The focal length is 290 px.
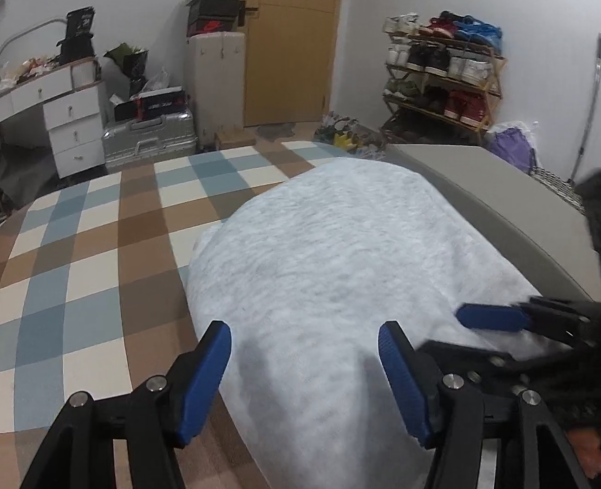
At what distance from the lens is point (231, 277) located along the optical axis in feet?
0.521

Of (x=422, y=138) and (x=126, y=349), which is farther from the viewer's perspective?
(x=422, y=138)

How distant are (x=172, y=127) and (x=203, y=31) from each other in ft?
2.112

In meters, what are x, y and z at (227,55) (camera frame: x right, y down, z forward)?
(-0.398, -1.030, 1.274)

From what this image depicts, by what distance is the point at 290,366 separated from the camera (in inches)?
4.63

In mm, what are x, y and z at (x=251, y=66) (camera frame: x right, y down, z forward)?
(-363, -1326, 1813)

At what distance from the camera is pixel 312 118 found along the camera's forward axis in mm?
2322

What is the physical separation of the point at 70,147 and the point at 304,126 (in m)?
1.749

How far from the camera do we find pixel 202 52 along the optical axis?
3.939 ft

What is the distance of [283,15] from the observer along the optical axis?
1638 mm

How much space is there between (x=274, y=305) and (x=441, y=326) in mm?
96

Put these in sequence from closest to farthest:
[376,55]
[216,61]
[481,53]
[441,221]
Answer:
[441,221] < [481,53] < [216,61] < [376,55]

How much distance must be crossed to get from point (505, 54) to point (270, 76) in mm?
1647

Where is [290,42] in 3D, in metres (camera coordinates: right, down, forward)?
(-0.082, -1.561, 1.814)

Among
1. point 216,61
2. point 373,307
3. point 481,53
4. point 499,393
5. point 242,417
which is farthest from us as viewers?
point 216,61

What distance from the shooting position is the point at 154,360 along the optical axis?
182mm

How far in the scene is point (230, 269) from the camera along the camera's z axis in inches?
6.39

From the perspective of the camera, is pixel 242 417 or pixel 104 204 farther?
pixel 104 204

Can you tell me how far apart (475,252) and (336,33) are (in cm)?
244.3

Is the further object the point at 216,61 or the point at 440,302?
the point at 216,61

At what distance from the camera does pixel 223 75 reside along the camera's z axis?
4.385 ft

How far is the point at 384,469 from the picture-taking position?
0.281 ft

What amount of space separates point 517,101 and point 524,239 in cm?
126.8
